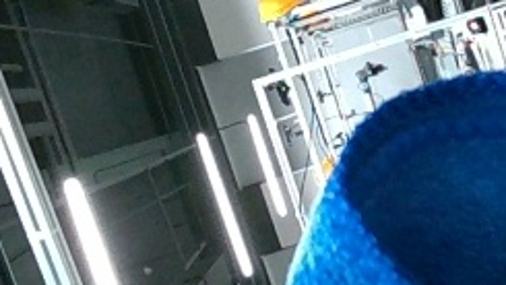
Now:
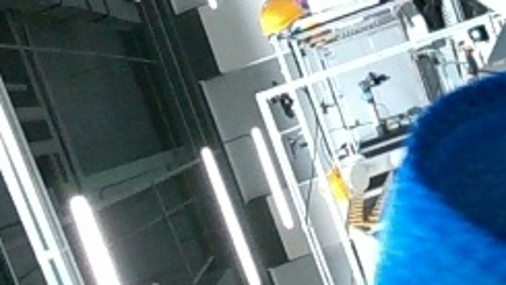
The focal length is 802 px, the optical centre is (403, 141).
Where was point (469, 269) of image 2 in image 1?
moved
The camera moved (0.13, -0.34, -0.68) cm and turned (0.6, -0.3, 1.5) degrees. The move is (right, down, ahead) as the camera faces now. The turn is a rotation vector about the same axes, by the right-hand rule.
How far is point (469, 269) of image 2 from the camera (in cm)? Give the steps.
Match in image 1: it moved, so can't triangulate
Depth by eye ≈ 12.1 cm
